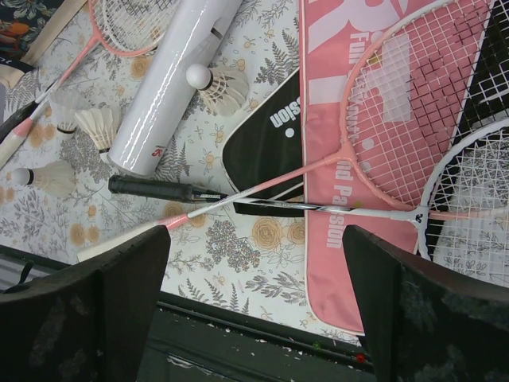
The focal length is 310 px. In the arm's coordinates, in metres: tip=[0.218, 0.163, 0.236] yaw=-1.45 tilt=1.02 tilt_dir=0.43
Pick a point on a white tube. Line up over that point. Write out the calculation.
White tube: pixel (200, 23)
Where the gripper would land: (342, 224)
Gap right in the image ≈ -0.148 m
Gap up in the image ≈ 0.241 m
Image right, in the arm's axes = (cos(yaw), sin(yaw)) = (cos(-1.45), sin(-1.45)) = (0.121, -0.993)
Image up, in the arm's axes = (-sin(yaw), cos(yaw)) = (0.993, 0.121)
Move = gap right * image right + gap up * image up = -0.148 * (0.121, -0.993) + 0.241 * (0.993, 0.121) = (0.221, 0.176) m
Target = tip + move = (0.218, 0.163) + (0.221, 0.176) = (0.439, 0.339) m
Length of the move = sqrt(0.221^2 + 0.176^2) = 0.283 m
Lined up already (within 0.02 m)? 0.283 >= 0.02, so no
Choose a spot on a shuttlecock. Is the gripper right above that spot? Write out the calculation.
Shuttlecock: pixel (223, 87)
Where the gripper would land: (342, 224)
Gap right in the image ≈ -0.128 m
Gap up in the image ≈ 0.164 m
Image right, in the arm's axes = (cos(yaw), sin(yaw)) = (cos(-1.45), sin(-1.45)) = (0.121, -0.993)
Image up, in the arm's axes = (-sin(yaw), cos(yaw)) = (0.993, 0.121)
Move = gap right * image right + gap up * image up = -0.128 * (0.121, -0.993) + 0.164 * (0.993, 0.121) = (0.147, 0.147) m
Target = tip + move = (0.218, 0.163) + (0.147, 0.147) = (0.365, 0.310) m
Length of the move = sqrt(0.147^2 + 0.147^2) = 0.208 m
Lined up (within 0.02 m)? 0.208 >= 0.02, so no
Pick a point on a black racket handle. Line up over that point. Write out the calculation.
Black racket handle: pixel (121, 185)
Where the gripper would land: (342, 224)
Gap right in the image ≈ -0.316 m
Gap up in the image ≈ 0.060 m
Image right, in the arm's axes = (cos(yaw), sin(yaw)) = (cos(-1.45), sin(-1.45)) = (0.121, -0.993)
Image up, in the arm's axes = (-sin(yaw), cos(yaw)) = (0.993, 0.121)
Move = gap right * image right + gap up * image up = -0.316 * (0.121, -0.993) + 0.060 * (0.993, 0.121) = (0.021, 0.321) m
Target = tip + move = (0.218, 0.163) + (0.021, 0.321) = (0.239, 0.484) m
Length of the move = sqrt(0.021^2 + 0.321^2) = 0.322 m
Lined up already (within 0.02 m)? 0.322 >= 0.02, so no
